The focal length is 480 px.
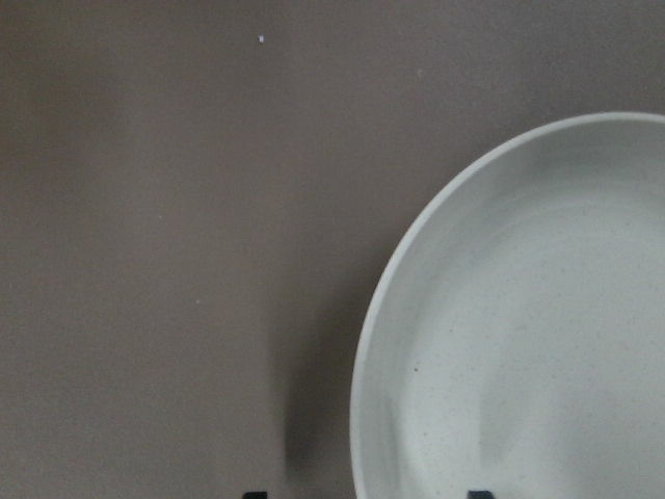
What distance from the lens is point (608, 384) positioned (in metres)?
0.18

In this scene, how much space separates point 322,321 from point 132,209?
75 mm

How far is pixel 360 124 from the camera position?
0.575ft

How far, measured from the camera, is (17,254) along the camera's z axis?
0.16m

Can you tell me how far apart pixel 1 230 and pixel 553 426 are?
0.20m

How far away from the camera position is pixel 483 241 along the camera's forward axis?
0.17 m

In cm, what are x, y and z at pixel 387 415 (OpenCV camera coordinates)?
(1.8, 5.4, 16.2)

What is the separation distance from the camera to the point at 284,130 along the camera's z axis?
0.563 feet

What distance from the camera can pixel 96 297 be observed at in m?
0.16

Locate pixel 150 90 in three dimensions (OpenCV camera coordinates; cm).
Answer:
(-6.3, -5.6, 16.7)

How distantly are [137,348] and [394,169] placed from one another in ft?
0.35

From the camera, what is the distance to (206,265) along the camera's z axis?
0.17 meters

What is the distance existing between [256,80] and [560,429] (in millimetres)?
166

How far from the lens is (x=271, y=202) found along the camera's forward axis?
0.17 meters

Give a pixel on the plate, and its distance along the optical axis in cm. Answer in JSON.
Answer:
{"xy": [539, 332], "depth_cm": 17.5}
